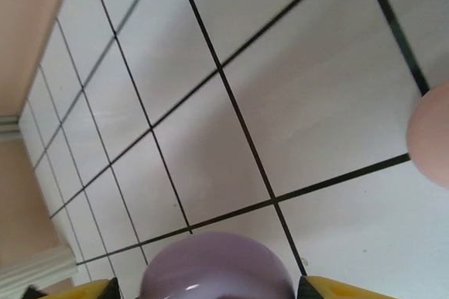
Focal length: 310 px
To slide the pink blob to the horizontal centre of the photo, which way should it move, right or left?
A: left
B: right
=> A
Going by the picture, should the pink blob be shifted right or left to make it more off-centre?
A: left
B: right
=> B
